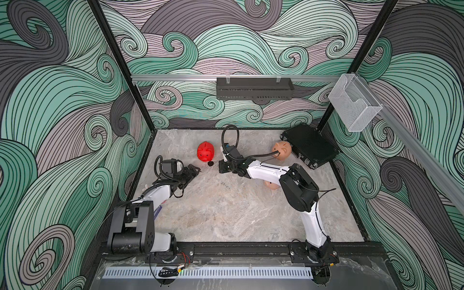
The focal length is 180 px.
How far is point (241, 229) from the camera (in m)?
0.82
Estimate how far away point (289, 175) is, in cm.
57.9
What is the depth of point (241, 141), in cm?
116.9
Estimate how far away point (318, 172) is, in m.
1.02
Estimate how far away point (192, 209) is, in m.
0.88
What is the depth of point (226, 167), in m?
0.86
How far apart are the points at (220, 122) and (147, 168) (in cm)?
55.2
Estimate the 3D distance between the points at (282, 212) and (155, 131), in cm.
97.4
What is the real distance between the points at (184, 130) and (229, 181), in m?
0.51
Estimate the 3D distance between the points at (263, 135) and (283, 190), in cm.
67.9
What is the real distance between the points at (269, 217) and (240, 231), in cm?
15.7
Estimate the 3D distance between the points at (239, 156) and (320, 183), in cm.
52.7
